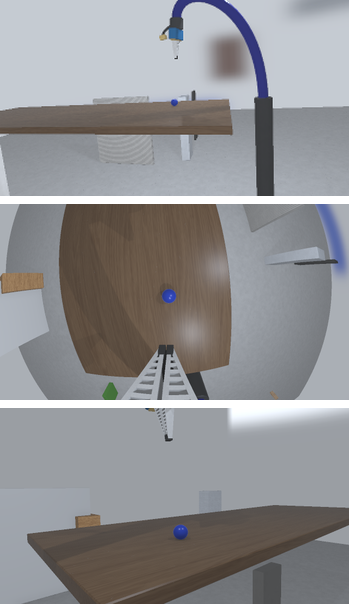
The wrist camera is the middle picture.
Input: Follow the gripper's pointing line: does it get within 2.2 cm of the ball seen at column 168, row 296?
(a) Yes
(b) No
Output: a
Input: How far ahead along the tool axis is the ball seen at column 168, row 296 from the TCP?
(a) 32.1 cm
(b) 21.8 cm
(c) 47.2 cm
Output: b
